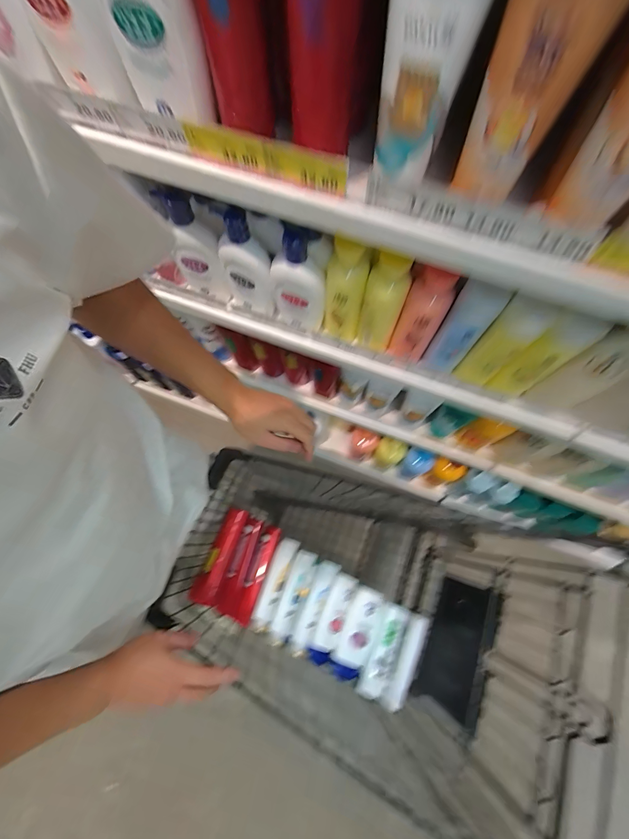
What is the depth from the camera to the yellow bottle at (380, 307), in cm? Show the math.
Opposite edges: (398, 254), (367, 348)
Real span parallel to the image plane ≈ 14.9 cm
Span in pixels = √((398 - 367)² + (348 - 254)²) = 99 px
Focal length ≈ 340 px
Distance from the camera = focal length · real span / span in pixels = 340 · 14.9 / 99 = 51.2 cm
